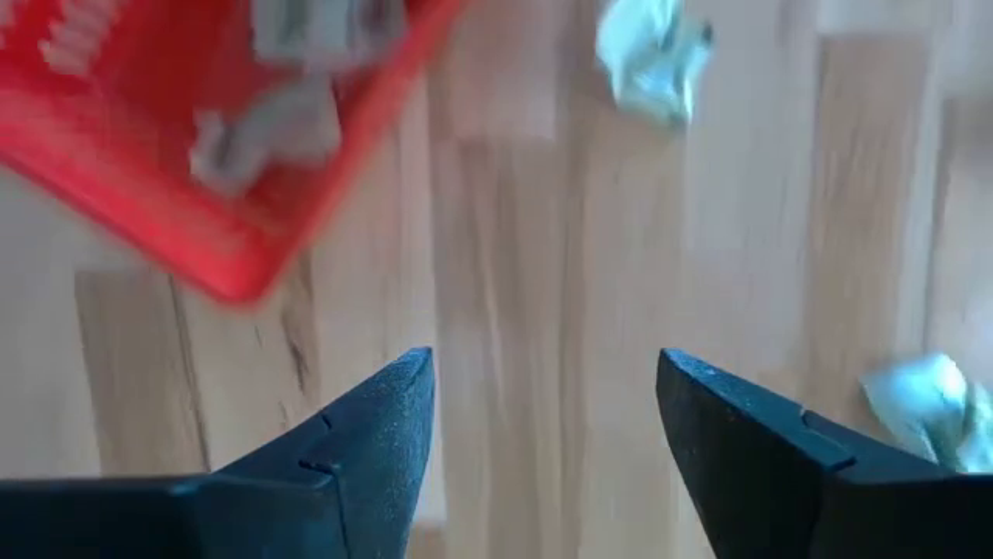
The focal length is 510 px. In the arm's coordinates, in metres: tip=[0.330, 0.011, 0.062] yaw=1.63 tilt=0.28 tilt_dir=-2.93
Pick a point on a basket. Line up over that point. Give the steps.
Basket: pixel (104, 86)
Where the gripper would land: (542, 316)
Offset right in the image ≈ -0.148 m
Offset up in the image ≈ 0.079 m
Image right, in the arm's axes = (cos(yaw), sin(yaw)) = (cos(1.63), sin(1.63)) = (-0.059, 0.998)
Image up, in the arm's axes = (-sin(yaw), cos(yaw)) = (-0.998, -0.059)
Move = offset right × image right + offset up × image up = -0.148 × (-0.059, 0.998) + 0.079 × (-0.998, -0.059) = (-0.070, -0.152) m
New position = tip + move = (0.330, 0.011) + (-0.070, -0.152) = (0.260, -0.141) m
Length of the move = √((-0.070)² + (-0.152)²) = 0.167 m
Lined up before the move (within 0.02 m)? 0.167 ≥ 0.02, so no
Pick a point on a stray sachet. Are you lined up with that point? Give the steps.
Stray sachet: pixel (653, 45)
Where the gripper would land: (542, 316)
Offset right in the image ≈ 0.033 m
Offset up in the image ≈ 0.087 m
Image right, in the arm's axes = (cos(yaw), sin(yaw)) = (cos(1.63), sin(1.63)) = (-0.059, 0.998)
Image up, in the arm's axes = (-sin(yaw), cos(yaw)) = (-0.998, -0.059)
Move = offset right × image right + offset up × image up = 0.033 × (-0.059, 0.998) + 0.087 × (-0.998, -0.059) = (-0.089, 0.028) m
New position = tip + move = (0.330, 0.011) + (-0.089, 0.028) = (0.241, 0.039) m
Length of the move = √((-0.089)² + 0.028²) = 0.093 m
Lined up (within 0.02 m)? 0.093 ≥ 0.02, so no
